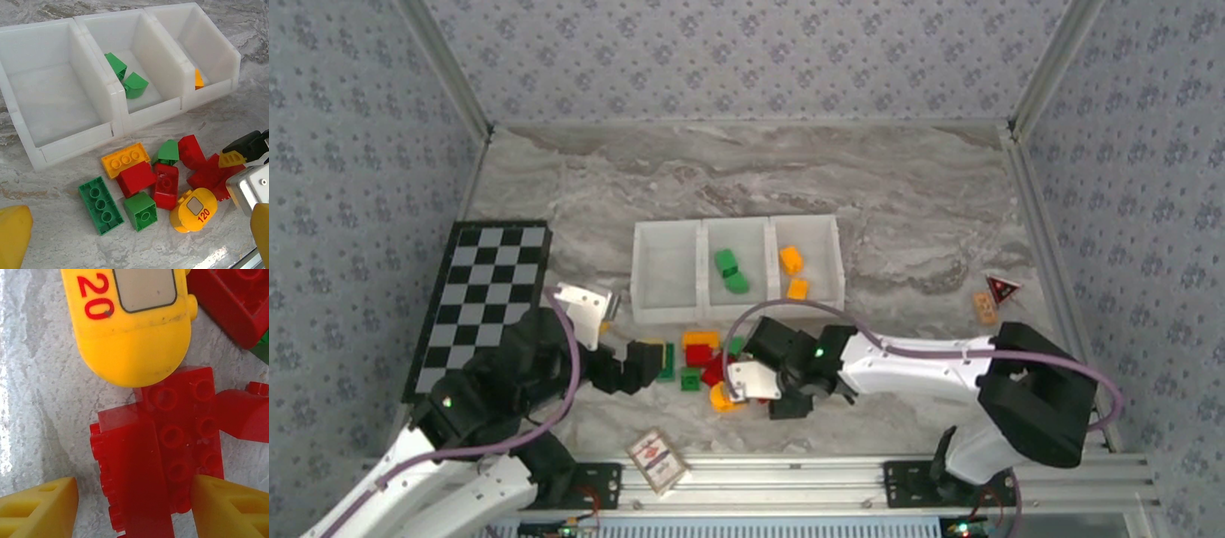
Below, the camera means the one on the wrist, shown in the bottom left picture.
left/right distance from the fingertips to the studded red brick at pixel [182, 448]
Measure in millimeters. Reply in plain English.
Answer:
The horizontal offset in the image from the tool tip to the studded red brick at pixel [182, 448] is 20 mm right.
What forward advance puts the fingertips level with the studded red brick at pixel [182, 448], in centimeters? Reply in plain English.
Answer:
The approach depth from the fingertips to the studded red brick at pixel [182, 448] is about 0.6 cm.
